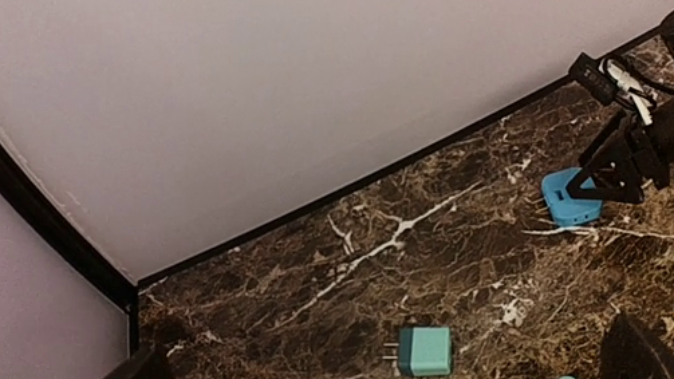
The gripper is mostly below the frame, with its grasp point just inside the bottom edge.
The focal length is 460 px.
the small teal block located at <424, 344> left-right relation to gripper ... Right.
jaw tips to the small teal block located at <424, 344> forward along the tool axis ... 19.8 centimetres.
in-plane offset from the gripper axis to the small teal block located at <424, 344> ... 6.4 centimetres to the right and 23.1 centimetres down.
